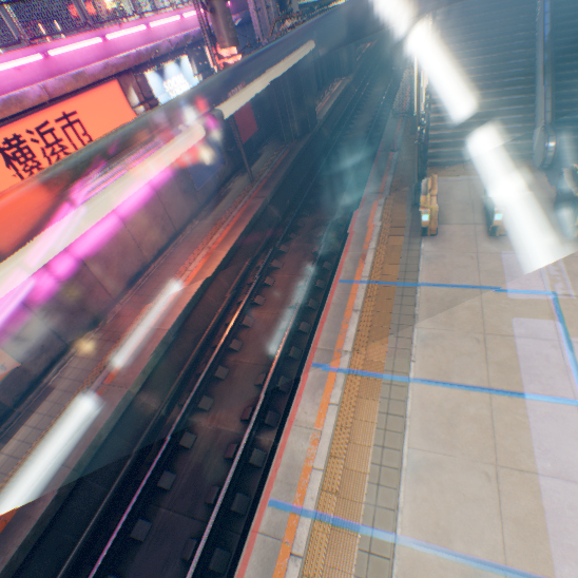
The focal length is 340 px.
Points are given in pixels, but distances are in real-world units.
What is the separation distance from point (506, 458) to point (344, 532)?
3164mm

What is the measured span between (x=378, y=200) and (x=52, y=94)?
10.8m

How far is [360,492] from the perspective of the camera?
6.10 meters

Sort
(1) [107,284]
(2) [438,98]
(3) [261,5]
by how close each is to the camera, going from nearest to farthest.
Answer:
(1) [107,284] < (2) [438,98] < (3) [261,5]

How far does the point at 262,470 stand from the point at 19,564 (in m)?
4.91

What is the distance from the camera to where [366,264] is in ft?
34.9

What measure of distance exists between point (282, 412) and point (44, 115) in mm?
10134

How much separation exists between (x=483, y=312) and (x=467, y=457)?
3.68 meters

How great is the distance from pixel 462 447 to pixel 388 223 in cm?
790

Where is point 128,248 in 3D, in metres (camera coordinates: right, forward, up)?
(-5.64, 12.24, 1.44)

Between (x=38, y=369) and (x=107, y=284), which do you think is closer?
(x=38, y=369)

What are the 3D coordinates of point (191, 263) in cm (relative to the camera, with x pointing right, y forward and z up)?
(-365, 1298, 98)

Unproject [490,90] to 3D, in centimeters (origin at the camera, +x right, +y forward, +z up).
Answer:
(859, 1380, 843)

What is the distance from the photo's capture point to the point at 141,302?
11.9 meters

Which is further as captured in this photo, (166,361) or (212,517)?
(166,361)

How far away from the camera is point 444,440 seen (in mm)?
6339

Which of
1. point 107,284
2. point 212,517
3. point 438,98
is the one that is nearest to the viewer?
point 212,517

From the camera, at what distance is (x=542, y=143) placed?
1176 cm

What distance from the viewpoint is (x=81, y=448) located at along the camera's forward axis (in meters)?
8.22

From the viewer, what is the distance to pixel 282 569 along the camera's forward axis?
560 cm

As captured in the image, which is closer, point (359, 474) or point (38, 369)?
point (359, 474)

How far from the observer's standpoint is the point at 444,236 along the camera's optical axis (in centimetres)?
1068

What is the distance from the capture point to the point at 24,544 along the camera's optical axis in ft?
23.1
